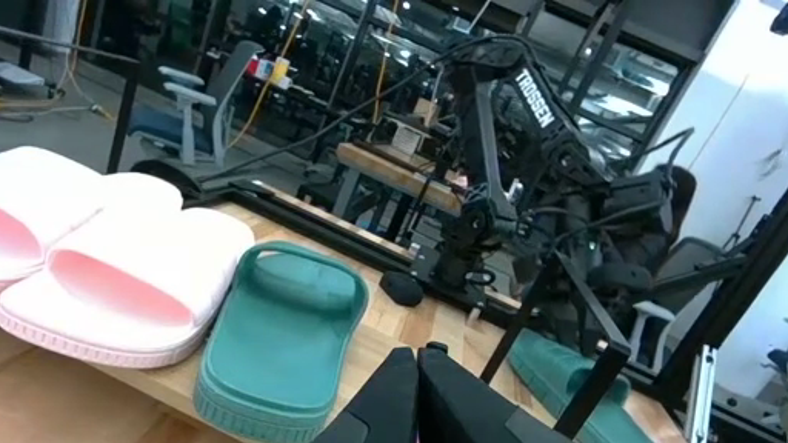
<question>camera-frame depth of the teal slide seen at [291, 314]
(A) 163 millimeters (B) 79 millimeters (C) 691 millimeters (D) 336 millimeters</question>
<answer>D</answer>
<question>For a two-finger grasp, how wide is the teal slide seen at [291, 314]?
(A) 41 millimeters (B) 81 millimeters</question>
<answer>B</answer>
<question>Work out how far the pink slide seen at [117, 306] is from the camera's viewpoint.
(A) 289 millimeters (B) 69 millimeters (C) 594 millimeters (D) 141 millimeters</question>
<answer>A</answer>
